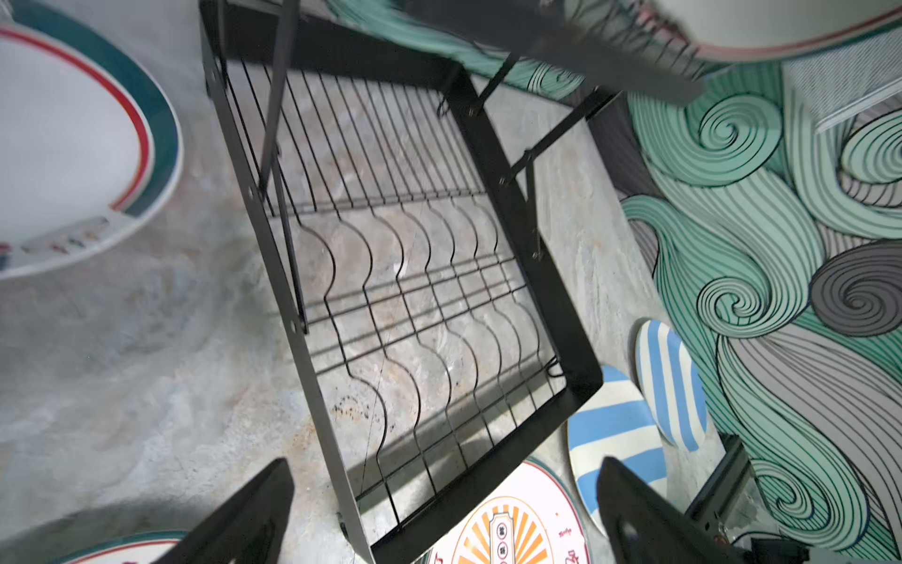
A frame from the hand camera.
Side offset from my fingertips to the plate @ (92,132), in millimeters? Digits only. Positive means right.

-254

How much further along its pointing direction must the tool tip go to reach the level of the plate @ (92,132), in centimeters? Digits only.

18.8

